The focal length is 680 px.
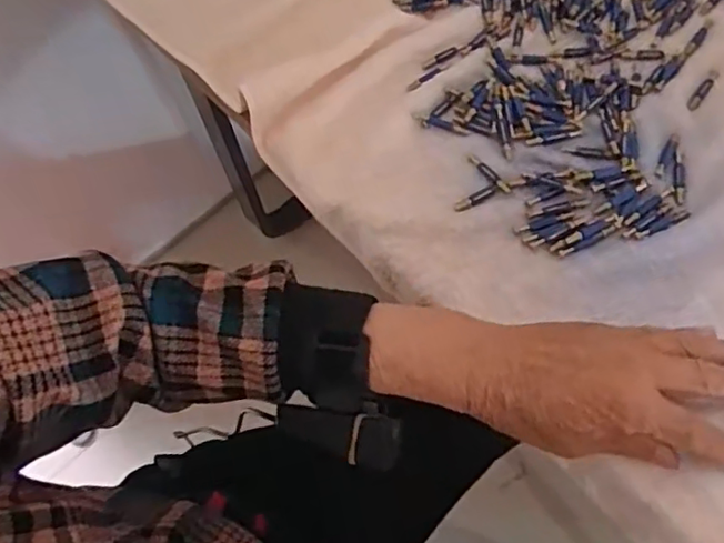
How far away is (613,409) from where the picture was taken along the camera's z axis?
1.108 ft

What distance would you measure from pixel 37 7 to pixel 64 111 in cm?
18.3

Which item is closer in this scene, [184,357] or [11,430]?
[11,430]

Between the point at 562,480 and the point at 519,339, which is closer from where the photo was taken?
the point at 519,339

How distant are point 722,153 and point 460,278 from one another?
195mm

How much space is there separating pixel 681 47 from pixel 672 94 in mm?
48

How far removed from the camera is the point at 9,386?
313mm

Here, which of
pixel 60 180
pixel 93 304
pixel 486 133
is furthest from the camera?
pixel 60 180

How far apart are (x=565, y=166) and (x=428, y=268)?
0.118 m

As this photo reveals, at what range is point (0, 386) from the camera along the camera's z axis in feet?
1.027

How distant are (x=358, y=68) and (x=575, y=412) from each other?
0.286m

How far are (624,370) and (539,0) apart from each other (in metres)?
0.309

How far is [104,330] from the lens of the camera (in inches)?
14.01

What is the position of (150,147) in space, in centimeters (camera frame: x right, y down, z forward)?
(-32.4, -19.1, 103.3)

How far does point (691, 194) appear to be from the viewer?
0.432 m

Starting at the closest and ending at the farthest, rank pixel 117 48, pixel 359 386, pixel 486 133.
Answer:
pixel 359 386 → pixel 486 133 → pixel 117 48

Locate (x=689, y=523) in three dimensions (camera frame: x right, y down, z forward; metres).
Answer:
(0.169, 0.129, 0.360)

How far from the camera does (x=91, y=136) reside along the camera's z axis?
980 millimetres

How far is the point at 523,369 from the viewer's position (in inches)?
14.19

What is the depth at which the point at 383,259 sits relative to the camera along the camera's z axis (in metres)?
0.446

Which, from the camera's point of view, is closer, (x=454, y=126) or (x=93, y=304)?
(x=93, y=304)

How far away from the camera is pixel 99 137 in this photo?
986mm

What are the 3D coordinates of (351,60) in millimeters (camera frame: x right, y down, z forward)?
(-8, -156, 491)
